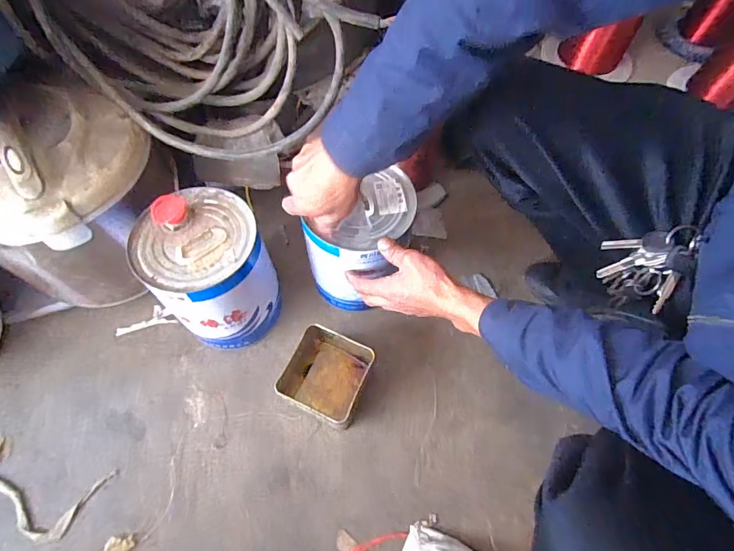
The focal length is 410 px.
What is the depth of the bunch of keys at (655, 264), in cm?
45.6
